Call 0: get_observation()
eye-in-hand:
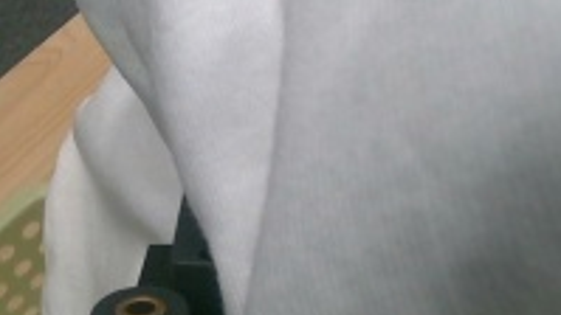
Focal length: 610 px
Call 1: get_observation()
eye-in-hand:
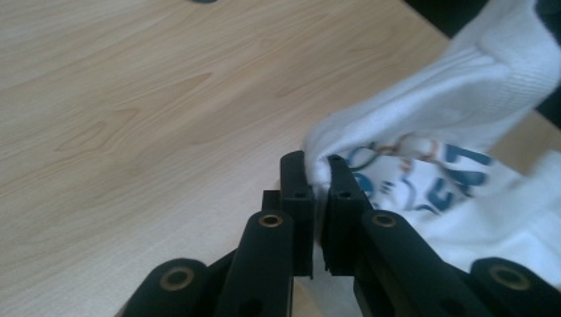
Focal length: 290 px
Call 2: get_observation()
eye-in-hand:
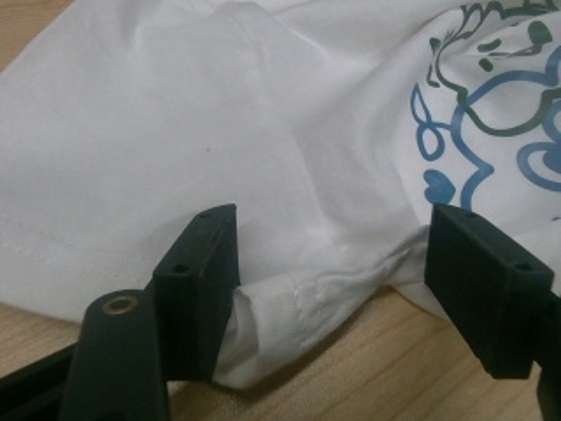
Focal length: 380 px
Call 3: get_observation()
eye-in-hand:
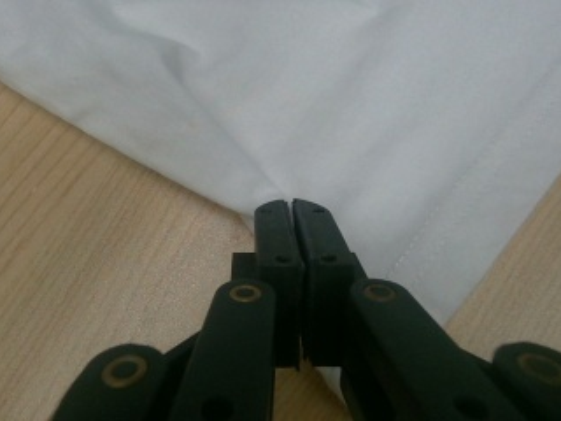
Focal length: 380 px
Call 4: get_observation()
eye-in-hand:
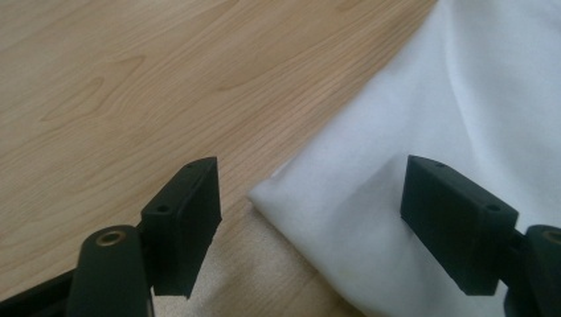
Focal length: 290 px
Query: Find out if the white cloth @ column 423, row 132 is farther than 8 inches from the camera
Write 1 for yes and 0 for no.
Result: 0
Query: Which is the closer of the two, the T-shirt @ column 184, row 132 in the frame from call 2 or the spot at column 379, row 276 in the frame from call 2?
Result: the spot at column 379, row 276 in the frame from call 2
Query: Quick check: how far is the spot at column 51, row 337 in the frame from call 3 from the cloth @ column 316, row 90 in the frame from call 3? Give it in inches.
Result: 4.5 inches
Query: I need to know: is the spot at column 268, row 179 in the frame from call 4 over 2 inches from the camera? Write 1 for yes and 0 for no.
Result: 1
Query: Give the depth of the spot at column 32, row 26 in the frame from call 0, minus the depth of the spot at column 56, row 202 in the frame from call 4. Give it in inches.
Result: 45.5 inches
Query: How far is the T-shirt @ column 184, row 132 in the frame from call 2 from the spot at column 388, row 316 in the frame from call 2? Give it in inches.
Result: 3.2 inches
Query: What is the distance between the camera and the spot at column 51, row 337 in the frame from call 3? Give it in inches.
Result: 4.2 inches
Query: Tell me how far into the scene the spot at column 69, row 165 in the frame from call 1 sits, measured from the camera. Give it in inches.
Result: 7.7 inches
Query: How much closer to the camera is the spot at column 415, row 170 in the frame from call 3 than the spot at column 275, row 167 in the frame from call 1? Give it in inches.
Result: 4.4 inches
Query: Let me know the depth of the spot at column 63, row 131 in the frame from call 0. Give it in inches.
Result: 15.1 inches
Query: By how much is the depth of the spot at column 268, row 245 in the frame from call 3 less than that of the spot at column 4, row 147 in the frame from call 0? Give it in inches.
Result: 11.7 inches
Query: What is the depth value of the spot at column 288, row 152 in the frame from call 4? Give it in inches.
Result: 5.3 inches
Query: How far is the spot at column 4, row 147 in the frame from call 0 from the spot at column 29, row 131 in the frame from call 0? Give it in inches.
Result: 0.8 inches
